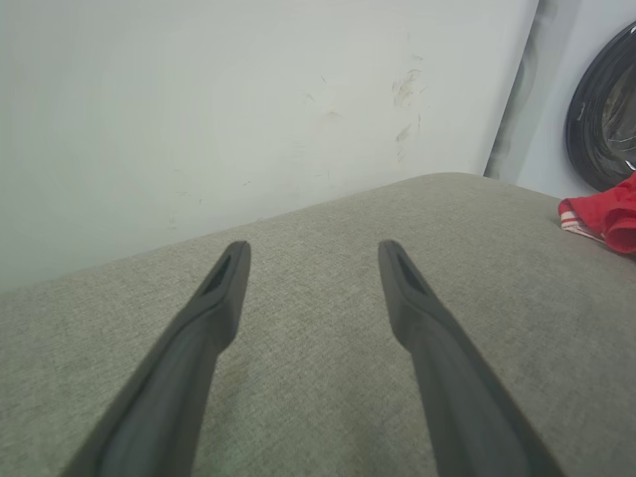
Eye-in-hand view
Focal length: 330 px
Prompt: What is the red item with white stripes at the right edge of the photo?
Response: A piece of cloth

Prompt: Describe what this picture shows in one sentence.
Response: Two dark gripper fingers are spread open over a bare grey surface, with a scuffed white wall behind it and a red cloth and a round black-rimmed object at the right.

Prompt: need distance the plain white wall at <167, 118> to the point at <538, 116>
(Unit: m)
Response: The distance is about 0.868 metres.

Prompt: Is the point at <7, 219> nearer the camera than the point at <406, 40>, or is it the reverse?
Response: The point at <7, 219> is the nearer one.

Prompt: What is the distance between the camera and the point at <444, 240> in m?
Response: 0.276 metres.

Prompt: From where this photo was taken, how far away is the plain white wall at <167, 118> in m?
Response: Around 0.364 metres.

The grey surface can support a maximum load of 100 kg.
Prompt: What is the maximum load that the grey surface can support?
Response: The grey surface can support a maximum load of 100 kg.

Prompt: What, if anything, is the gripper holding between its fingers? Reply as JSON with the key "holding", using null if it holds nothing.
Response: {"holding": null}

